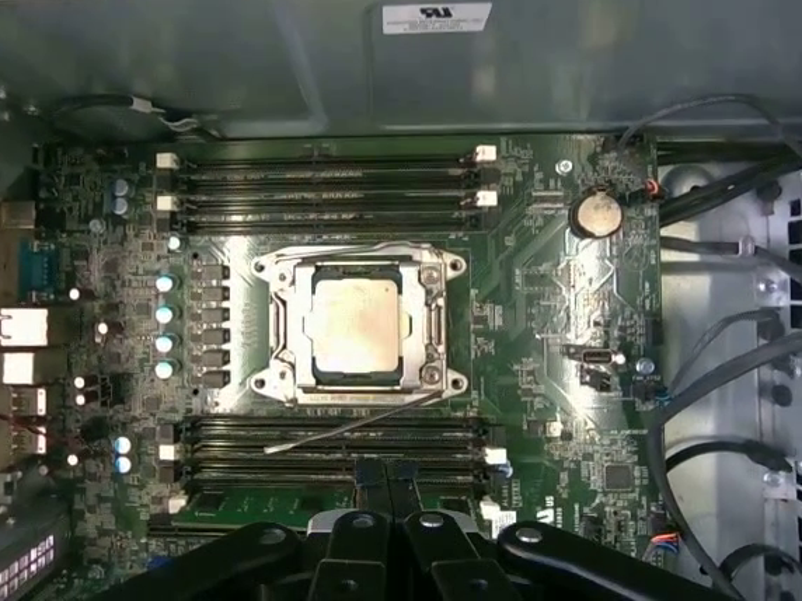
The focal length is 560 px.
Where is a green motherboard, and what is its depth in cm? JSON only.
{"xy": [554, 303], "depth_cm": 26.1}
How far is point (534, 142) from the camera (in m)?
0.27
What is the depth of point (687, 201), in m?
0.27
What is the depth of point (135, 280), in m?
0.27
